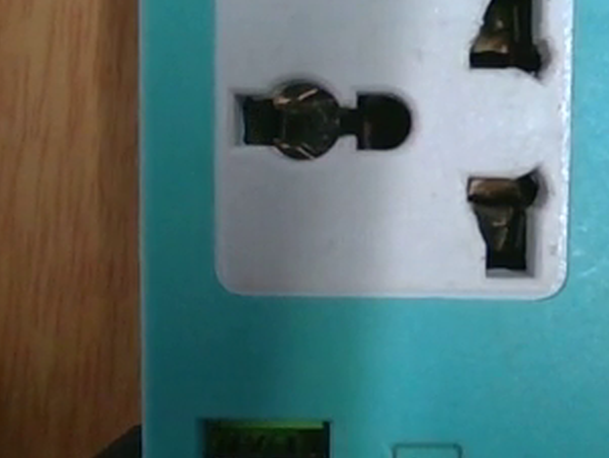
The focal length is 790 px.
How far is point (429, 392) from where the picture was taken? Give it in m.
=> approximately 0.077 meters
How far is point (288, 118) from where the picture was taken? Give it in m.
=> approximately 0.076 meters
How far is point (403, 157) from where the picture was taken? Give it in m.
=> approximately 0.075 meters
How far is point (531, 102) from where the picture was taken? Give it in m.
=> approximately 0.073 meters
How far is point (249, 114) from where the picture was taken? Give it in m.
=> approximately 0.078 meters
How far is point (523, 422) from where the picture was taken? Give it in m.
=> approximately 0.077 meters
